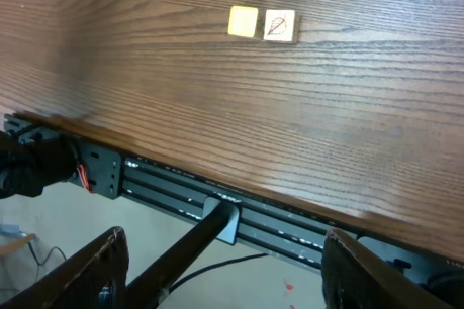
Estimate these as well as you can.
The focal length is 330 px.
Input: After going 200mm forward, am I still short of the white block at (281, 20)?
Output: yep
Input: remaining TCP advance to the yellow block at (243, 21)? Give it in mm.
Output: 289
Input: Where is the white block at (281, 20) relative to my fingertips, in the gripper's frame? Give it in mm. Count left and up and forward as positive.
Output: (-56, 31, 273)
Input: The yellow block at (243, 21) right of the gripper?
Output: yep
